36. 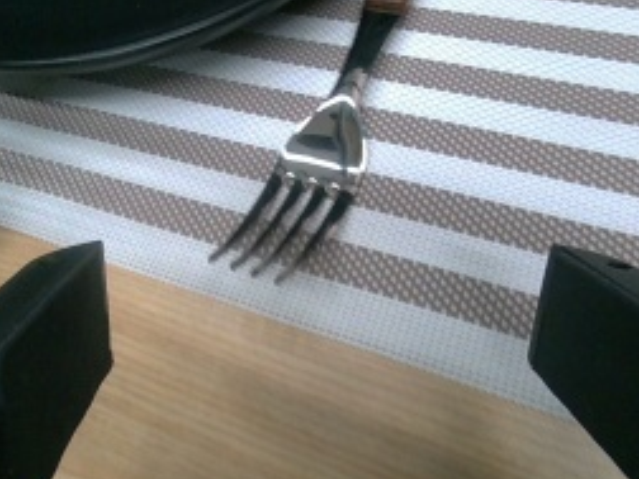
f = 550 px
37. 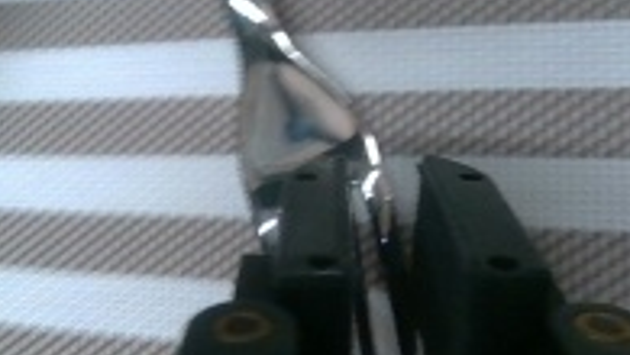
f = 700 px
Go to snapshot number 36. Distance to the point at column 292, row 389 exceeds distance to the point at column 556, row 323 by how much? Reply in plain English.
The difference in camera distance, the point at column 292, row 389 minus the point at column 556, row 323, is 0.033 metres.

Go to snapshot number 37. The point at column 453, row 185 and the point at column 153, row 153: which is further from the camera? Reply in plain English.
Comparing the point at column 453, row 185 with the point at column 153, row 153, the object at greater depth is the point at column 153, row 153.

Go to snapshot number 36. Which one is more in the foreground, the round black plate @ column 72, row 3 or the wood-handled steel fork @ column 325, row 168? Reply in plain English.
Measured from the camera, the closer of the round black plate @ column 72, row 3 and the wood-handled steel fork @ column 325, row 168 is the wood-handled steel fork.

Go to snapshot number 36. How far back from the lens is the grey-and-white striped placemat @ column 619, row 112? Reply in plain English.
From where the picture was taken, the grey-and-white striped placemat @ column 619, row 112 is about 0.156 metres away.

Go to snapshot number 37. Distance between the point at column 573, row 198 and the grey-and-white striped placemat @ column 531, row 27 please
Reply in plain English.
The distance separating the point at column 573, row 198 and the grey-and-white striped placemat @ column 531, row 27 is roughly 0.029 metres.

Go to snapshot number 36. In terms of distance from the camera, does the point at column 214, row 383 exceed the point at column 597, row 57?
No

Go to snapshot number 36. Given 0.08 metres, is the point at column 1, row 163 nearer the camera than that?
No

